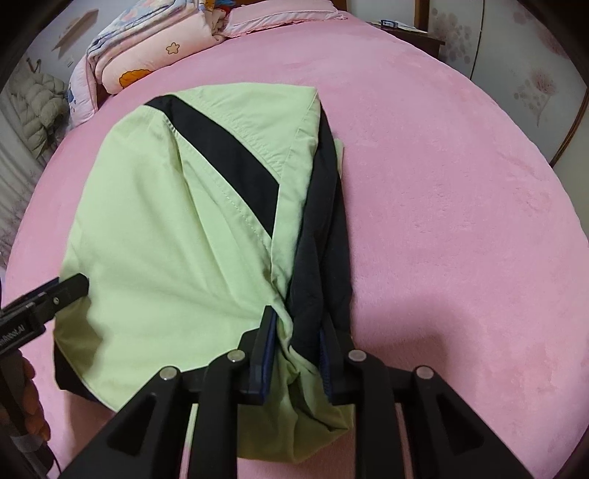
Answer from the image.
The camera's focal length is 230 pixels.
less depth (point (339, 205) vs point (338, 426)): point (338, 426)
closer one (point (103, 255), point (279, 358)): point (279, 358)
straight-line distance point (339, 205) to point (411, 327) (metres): 0.10
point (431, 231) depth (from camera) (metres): 0.16
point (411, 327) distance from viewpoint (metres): 0.13
